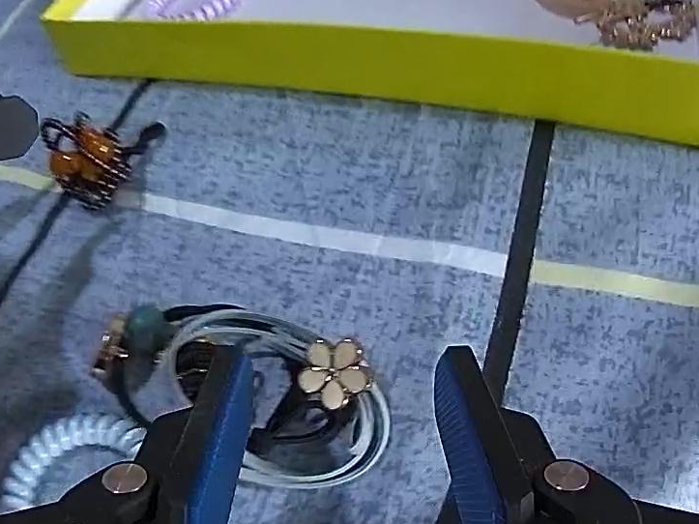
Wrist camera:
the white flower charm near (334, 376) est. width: 17 mm.
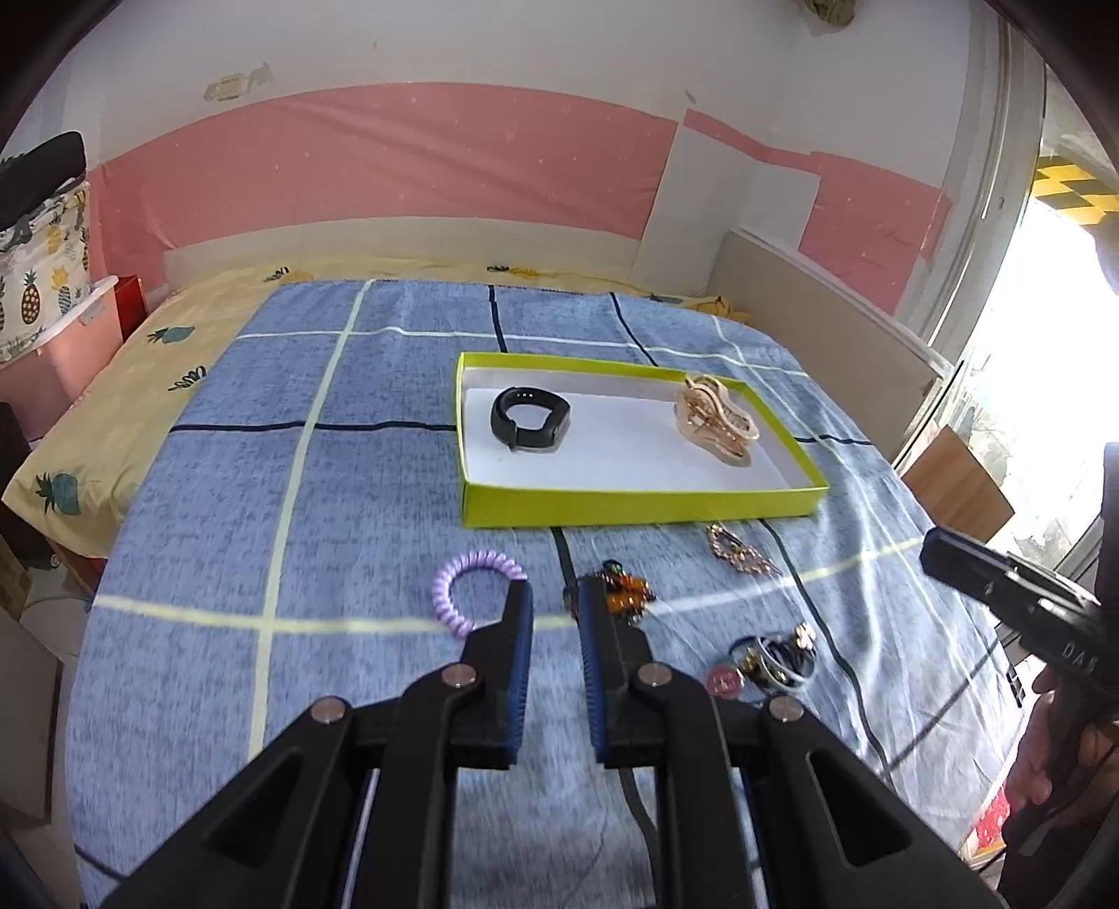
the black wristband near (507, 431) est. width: 55 mm.
